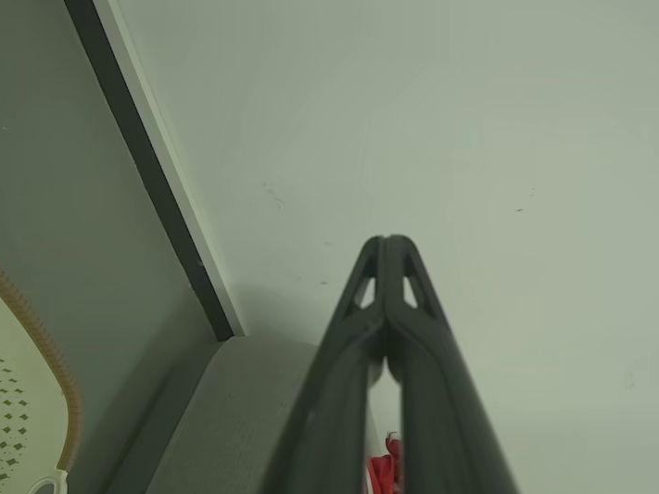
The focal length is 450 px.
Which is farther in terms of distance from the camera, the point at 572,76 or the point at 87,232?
the point at 87,232

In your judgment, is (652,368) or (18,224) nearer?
(18,224)

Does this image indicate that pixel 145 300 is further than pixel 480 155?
Yes

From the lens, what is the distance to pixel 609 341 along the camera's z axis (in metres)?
0.72

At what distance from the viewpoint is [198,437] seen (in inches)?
26.72

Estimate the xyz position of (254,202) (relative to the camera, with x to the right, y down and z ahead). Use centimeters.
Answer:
(-11.4, -7.1, 72.3)

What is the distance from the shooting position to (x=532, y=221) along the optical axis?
65.9 cm

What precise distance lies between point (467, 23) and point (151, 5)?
0.40 meters

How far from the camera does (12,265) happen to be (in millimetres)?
567

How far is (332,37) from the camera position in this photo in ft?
1.85

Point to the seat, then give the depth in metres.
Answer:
(222, 448), 0.657 metres

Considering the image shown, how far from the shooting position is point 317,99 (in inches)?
24.11

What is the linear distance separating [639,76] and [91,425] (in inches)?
35.03

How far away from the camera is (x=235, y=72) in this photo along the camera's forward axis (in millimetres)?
607

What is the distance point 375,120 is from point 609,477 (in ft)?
2.95

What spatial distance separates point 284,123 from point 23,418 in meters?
0.45

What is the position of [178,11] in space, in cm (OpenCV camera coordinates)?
(-18.8, -29.6, 57.1)

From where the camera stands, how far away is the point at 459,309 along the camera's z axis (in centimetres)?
77.8
